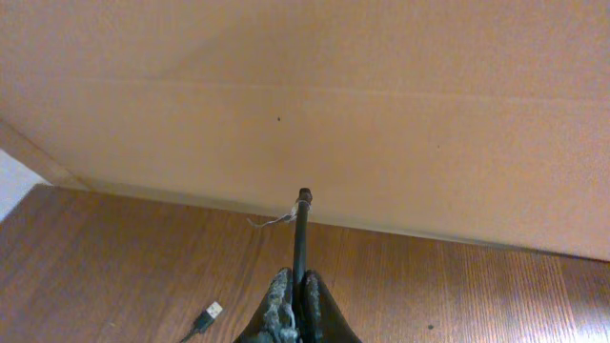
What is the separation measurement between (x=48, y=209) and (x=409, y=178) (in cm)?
51.8

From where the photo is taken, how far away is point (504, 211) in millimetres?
276

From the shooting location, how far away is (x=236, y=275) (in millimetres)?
342

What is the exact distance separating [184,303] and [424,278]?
0.253 meters

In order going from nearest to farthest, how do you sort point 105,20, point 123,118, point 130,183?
1. point 105,20
2. point 123,118
3. point 130,183

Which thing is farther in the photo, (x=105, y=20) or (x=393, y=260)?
(x=393, y=260)

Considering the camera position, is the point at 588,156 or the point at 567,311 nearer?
the point at 588,156

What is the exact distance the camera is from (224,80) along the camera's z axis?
0.806ft

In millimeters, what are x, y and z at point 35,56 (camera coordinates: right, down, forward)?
(-251, -108, 288)

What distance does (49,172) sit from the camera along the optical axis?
491 millimetres

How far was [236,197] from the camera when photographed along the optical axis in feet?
1.284

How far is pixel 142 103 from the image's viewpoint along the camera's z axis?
0.980 ft

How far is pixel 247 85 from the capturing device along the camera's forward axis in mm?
243

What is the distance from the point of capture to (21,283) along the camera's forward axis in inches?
15.26

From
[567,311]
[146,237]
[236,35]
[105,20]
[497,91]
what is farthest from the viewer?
[146,237]

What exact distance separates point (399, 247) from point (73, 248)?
0.416 metres

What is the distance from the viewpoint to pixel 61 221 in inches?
17.44

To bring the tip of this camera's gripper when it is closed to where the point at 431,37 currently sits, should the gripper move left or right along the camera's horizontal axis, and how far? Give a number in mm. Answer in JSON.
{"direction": "right", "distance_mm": 74}

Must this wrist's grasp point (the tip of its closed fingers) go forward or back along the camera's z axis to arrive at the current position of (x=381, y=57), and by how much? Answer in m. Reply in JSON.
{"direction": "forward", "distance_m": 0.099}

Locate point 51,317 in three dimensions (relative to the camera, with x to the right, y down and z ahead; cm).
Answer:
(-28.7, 16.8, 35.1)

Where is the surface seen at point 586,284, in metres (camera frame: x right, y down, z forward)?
(0.254, 0.101, 0.274)

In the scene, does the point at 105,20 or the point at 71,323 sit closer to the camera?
the point at 105,20

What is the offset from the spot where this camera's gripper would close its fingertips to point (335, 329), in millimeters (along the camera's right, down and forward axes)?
(6, -5, -36)

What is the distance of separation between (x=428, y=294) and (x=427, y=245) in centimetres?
5.1

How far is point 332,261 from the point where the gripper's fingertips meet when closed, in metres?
0.248

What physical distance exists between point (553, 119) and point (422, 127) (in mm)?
78

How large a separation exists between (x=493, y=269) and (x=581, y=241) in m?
0.078
